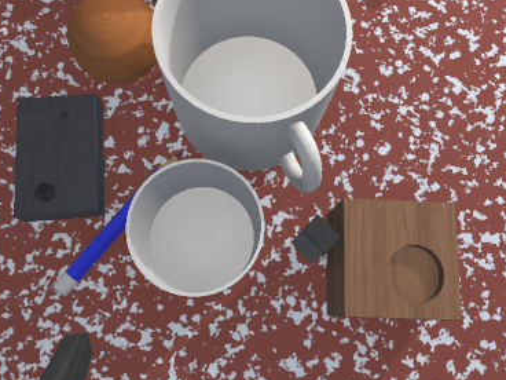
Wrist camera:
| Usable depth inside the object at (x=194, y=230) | 5.5 cm |
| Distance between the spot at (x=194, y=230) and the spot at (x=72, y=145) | 8.9 cm |
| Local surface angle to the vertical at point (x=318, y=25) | 0 degrees |
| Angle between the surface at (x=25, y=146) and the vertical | 90 degrees |
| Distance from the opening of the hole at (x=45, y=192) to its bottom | 1.7 cm |
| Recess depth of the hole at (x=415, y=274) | 0.8 cm |
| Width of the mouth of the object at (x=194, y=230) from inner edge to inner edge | 6.7 cm |
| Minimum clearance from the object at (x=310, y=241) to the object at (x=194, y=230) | 1.9 cm |
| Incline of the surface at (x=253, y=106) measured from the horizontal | 0 degrees |
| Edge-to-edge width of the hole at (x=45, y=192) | 1.2 cm |
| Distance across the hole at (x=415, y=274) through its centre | 3.0 cm |
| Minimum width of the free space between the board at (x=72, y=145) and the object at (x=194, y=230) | 2.7 cm |
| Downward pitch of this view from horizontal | 78 degrees |
